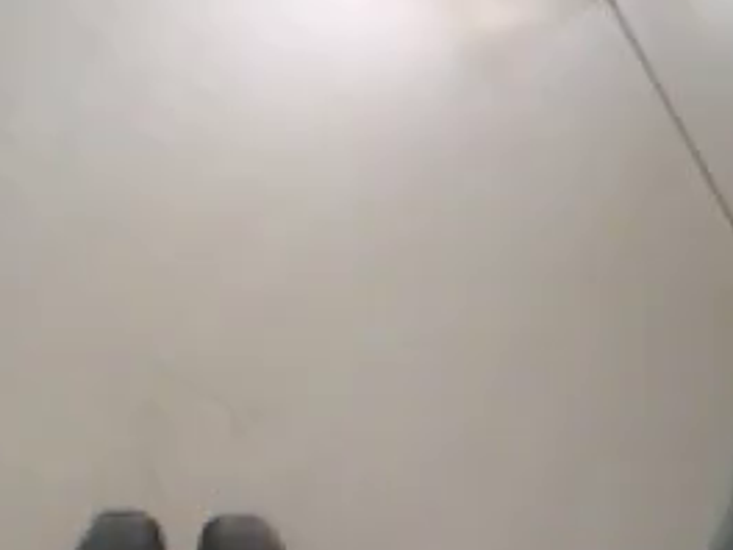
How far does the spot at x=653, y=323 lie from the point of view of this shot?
From the lens, the spot at x=653, y=323 is about 518 mm away.
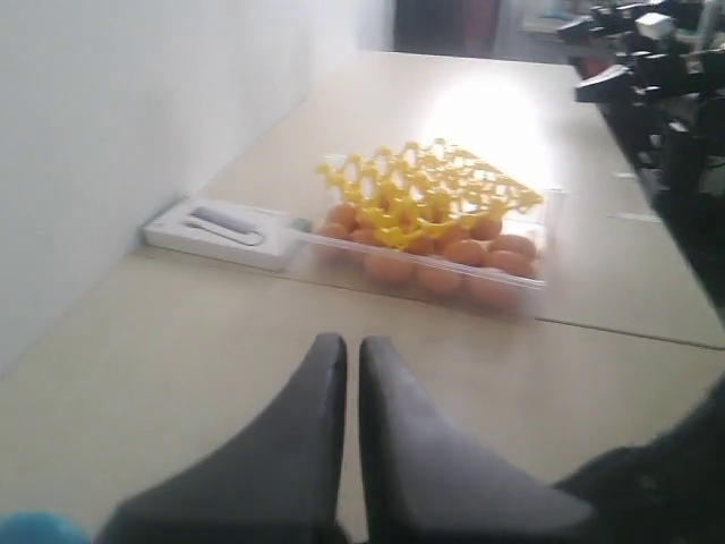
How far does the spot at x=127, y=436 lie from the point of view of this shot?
From the lens, the spot at x=127, y=436 is about 449 mm away.
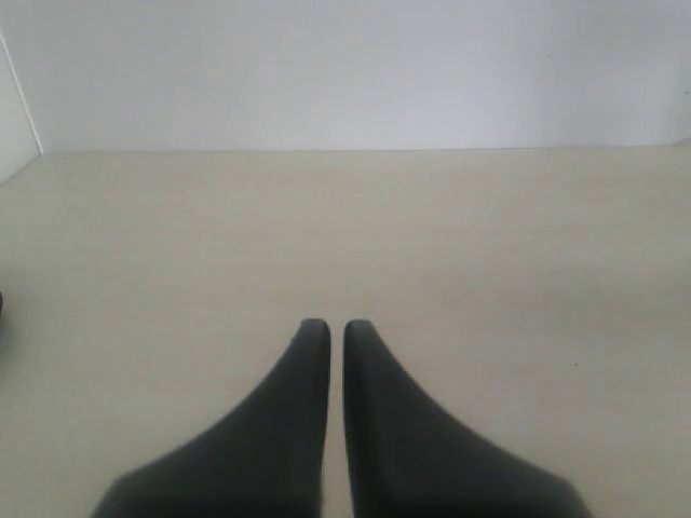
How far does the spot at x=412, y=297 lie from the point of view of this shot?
From the lens, the spot at x=412, y=297 is about 415 mm away.
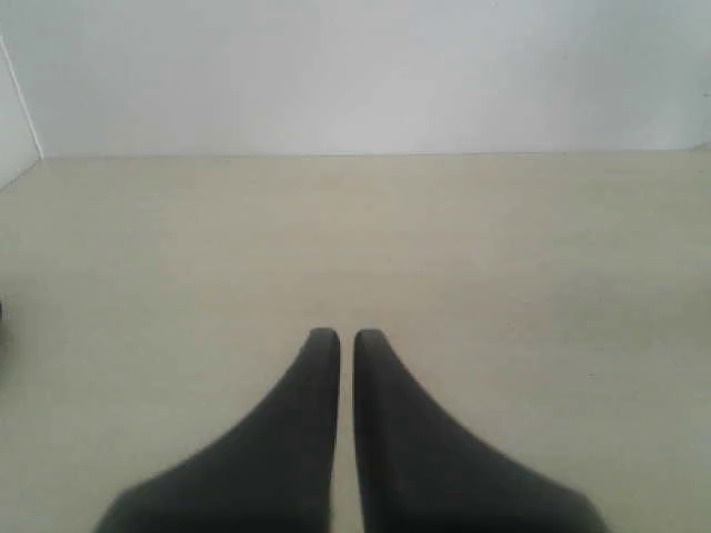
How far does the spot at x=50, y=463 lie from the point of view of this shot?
From the lens, the spot at x=50, y=463 is about 308 mm away.
